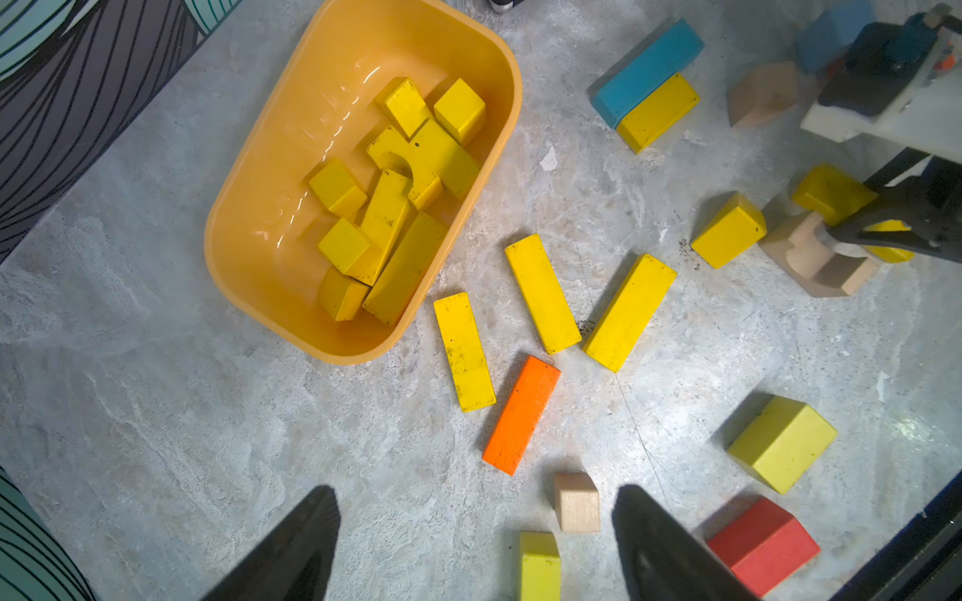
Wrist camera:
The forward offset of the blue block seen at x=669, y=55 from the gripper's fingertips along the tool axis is 0.269 meters.
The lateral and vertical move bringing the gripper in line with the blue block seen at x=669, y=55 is 0.159 meters right and 0.134 meters up.
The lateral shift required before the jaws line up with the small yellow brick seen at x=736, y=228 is 0.201 meters right.
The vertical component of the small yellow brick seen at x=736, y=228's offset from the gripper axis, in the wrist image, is 0.020 meters up.
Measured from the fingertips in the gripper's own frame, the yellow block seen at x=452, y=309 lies 0.019 meters left, 0.042 meters down and 0.186 meters forward.
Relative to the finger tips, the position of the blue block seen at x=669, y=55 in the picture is higher.
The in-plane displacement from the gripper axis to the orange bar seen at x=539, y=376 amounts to 0.052 meters right and 0.084 meters down.
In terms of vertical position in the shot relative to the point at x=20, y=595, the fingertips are further up.
